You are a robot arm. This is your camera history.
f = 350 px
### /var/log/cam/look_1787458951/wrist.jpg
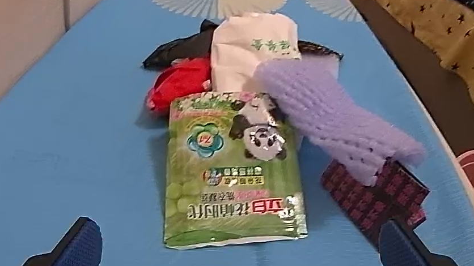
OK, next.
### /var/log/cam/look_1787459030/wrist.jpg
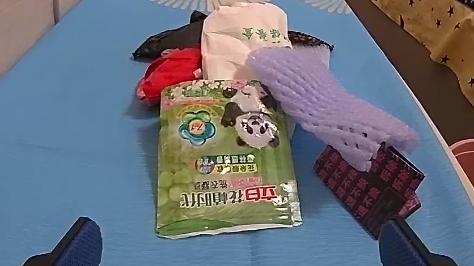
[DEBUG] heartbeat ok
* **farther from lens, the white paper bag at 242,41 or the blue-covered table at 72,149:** The white paper bag.
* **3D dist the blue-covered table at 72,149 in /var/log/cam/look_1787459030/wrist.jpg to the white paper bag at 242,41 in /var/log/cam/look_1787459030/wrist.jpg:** 174 mm.
